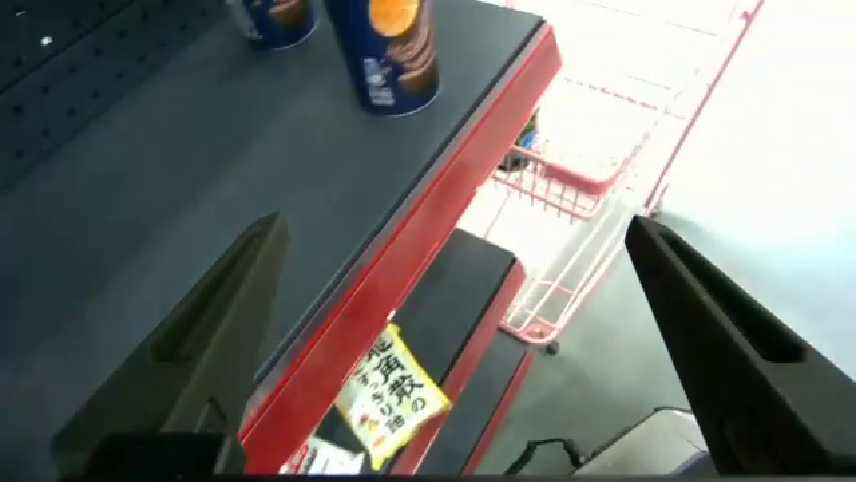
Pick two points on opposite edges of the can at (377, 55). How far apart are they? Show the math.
Real size ≈ 6.0 cm
Edges: (346, 59), (435, 50)
Size in the image = √((435 - 346)² + (59 - 50)²) = 89 px
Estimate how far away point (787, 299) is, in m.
1.148
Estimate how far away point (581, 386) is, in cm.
109.9
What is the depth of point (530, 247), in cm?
128.2
